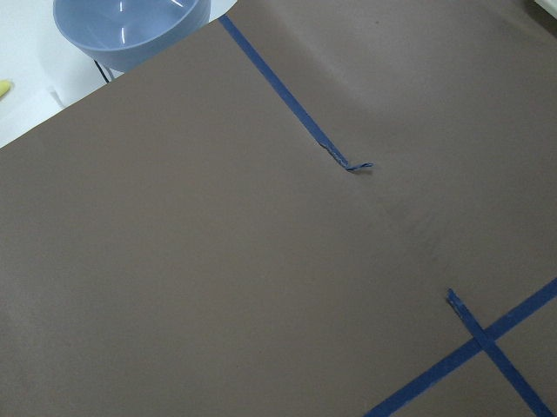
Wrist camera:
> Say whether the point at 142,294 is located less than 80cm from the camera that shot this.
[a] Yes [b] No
[a]
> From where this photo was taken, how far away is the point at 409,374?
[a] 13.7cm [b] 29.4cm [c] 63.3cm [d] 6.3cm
[b]
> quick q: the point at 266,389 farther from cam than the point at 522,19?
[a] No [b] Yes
[a]
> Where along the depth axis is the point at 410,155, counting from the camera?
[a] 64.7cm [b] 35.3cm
[b]
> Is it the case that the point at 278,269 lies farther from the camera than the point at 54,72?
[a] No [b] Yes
[a]
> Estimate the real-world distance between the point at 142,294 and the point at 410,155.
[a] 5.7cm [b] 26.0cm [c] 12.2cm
[b]
